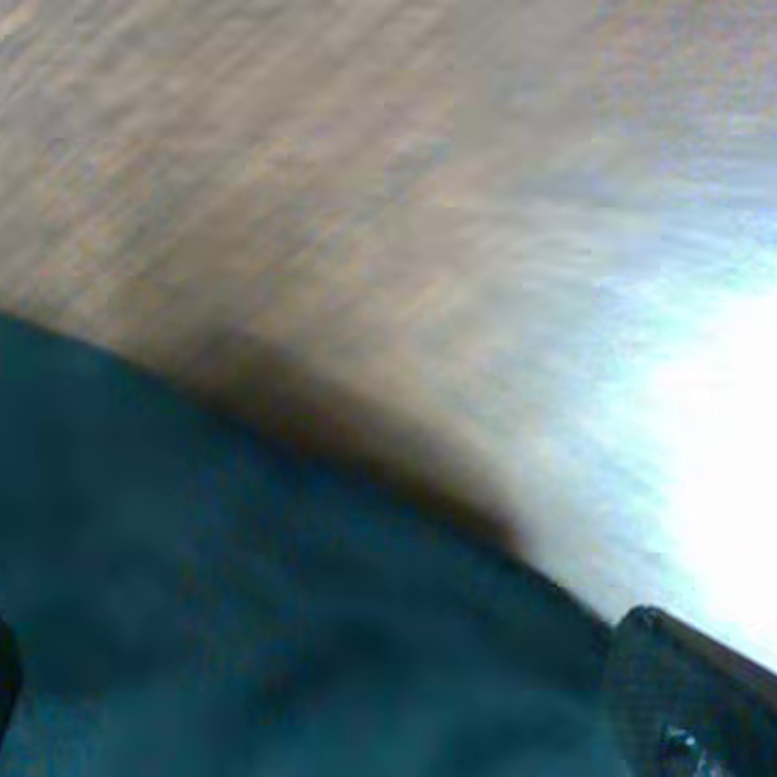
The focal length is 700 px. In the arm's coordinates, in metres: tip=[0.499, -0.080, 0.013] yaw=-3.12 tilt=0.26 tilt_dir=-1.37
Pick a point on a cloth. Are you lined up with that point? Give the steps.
Cloth: pixel (57, 538)
Spot straight below the gripper: (314, 581)
Error right in the picture ≈ -0.042 m
Error up in the picture ≈ 0.006 m
Picture right, in the arm's axes = (cos(yaw), sin(yaw)) = (cos(-3.12), sin(-3.12)) = (-1.000, -0.022)
Picture up, in the arm's axes = (-sin(yaw), cos(yaw)) = (0.022, -1.000)
Move = error right × picture right + error up × picture up = -0.042 × (-1.000, -0.022) + 0.006 × (0.022, -1.000) = (0.042, -0.005) m
Target = tip + move = (0.499, -0.080) + (0.042, -0.005) = (0.541, -0.085) m
Distance to move = √(0.042² + (-0.005)²) = 0.042 m
Lined up (within 0.02 m)? 0.042 ≥ 0.02, so no
